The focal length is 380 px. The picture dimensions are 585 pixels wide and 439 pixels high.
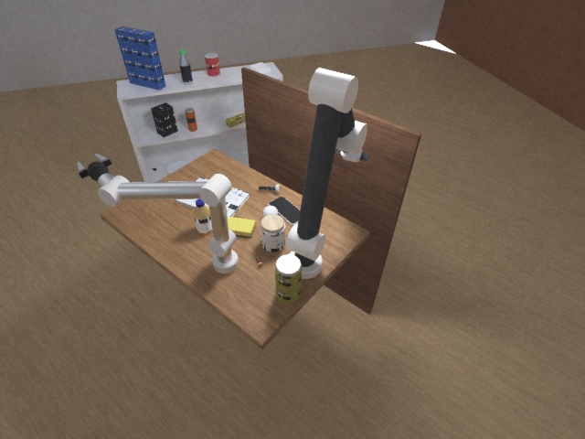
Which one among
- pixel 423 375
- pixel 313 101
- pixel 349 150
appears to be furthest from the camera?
pixel 423 375

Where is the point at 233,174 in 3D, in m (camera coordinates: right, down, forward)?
(-0.255, -0.196, 1.664)

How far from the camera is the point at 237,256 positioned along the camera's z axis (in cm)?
128.7

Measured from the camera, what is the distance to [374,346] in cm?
198.6

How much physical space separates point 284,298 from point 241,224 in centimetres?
35.8

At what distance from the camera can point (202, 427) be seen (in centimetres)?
169.7

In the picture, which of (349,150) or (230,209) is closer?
(349,150)

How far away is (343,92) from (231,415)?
1.495m

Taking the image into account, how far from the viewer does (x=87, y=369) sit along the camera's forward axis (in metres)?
1.880

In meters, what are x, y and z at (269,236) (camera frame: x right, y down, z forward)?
(-0.078, 0.057, 1.286)

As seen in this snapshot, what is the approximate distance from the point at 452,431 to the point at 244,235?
1282 mm

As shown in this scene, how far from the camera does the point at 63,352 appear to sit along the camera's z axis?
193.9 cm

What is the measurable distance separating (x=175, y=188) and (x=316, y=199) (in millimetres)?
395

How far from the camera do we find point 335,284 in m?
2.180

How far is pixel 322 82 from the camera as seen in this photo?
3.065 feet

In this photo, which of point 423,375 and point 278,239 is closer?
point 278,239

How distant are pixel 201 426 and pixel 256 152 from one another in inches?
51.70

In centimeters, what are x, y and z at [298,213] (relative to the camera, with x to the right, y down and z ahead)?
(2.3, -2.3, 147.8)

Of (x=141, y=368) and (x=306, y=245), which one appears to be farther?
(x=141, y=368)

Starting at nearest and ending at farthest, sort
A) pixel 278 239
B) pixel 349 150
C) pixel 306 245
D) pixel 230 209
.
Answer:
pixel 349 150, pixel 306 245, pixel 278 239, pixel 230 209

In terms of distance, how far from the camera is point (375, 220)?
66.73 inches

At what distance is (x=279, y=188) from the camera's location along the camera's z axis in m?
1.574

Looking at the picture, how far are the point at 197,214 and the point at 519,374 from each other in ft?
5.688
